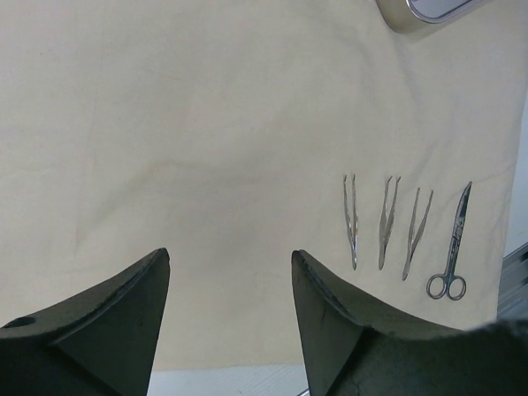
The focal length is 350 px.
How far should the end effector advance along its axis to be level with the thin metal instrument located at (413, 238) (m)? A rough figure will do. 0.14 meters
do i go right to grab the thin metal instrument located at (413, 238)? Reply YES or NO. YES
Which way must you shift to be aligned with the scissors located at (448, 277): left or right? Right
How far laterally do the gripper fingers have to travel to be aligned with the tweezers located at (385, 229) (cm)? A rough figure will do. 15 centimeters right
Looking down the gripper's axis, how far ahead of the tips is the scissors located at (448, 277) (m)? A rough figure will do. 0.12 meters
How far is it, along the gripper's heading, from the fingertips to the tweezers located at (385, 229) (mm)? 145 millimeters
